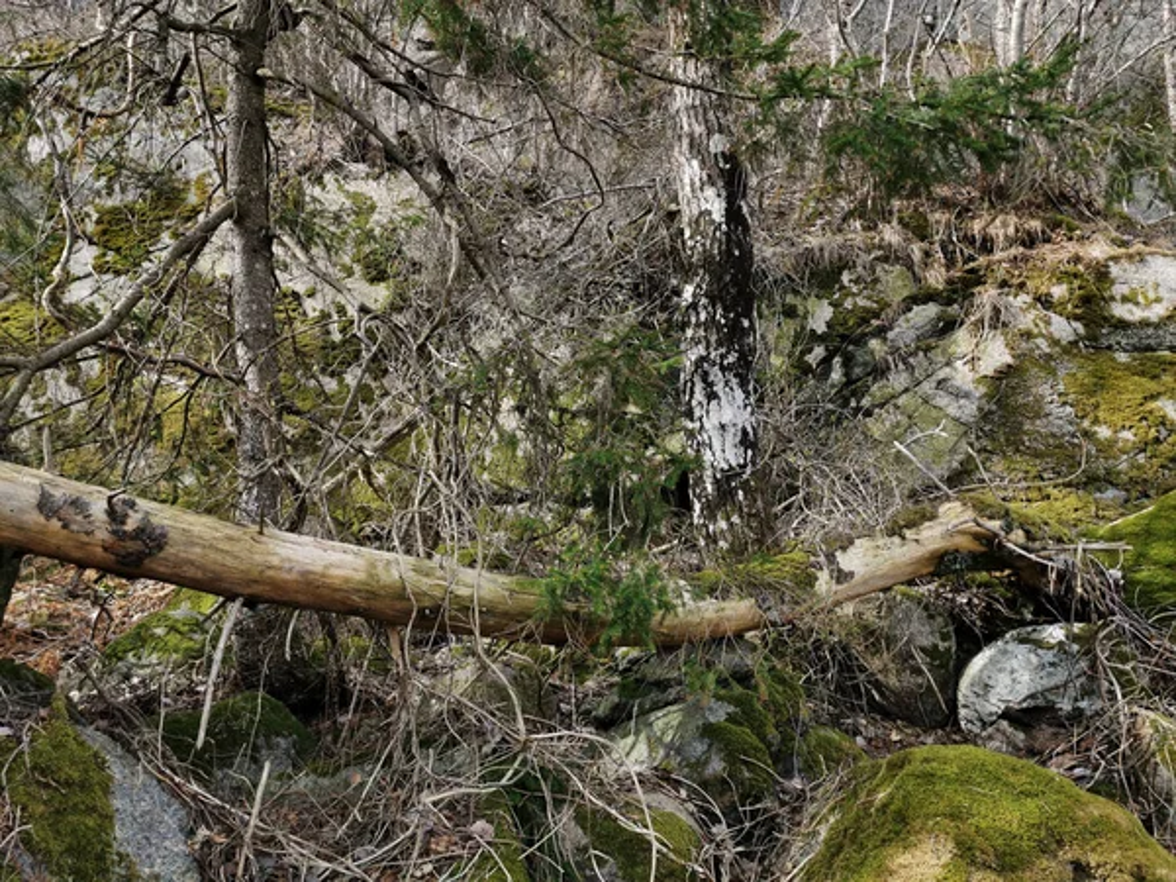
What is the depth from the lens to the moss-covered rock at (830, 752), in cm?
429.3
